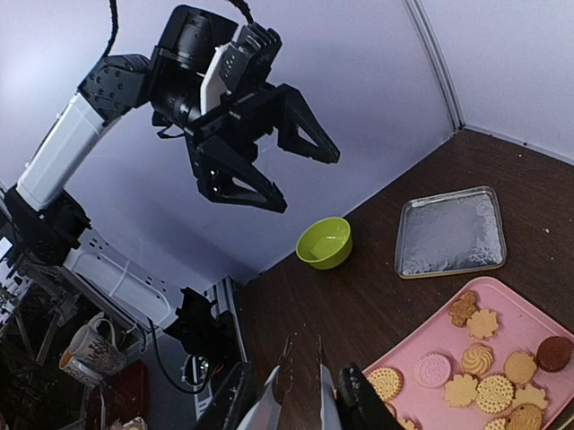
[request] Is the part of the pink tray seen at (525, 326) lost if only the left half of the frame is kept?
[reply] Yes
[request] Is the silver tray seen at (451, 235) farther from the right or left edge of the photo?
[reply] Left
